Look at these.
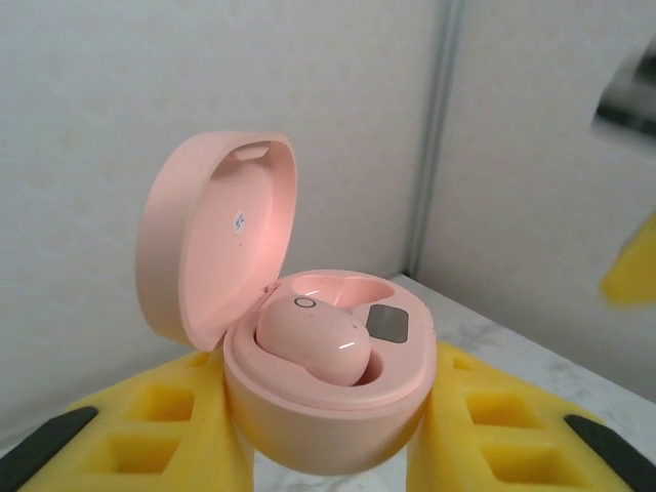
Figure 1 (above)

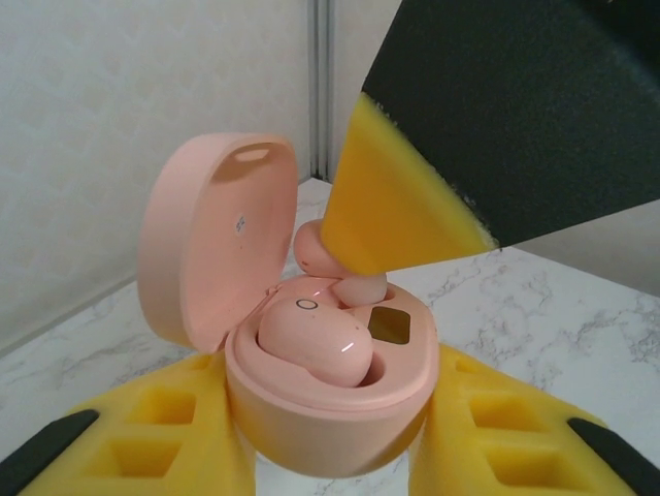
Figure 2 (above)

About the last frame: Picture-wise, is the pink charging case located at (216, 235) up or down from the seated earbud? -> up
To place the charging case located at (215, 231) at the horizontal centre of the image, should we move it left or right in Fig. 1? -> right
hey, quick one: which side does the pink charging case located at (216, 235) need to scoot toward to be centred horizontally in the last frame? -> right
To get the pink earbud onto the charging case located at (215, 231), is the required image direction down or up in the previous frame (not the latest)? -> up
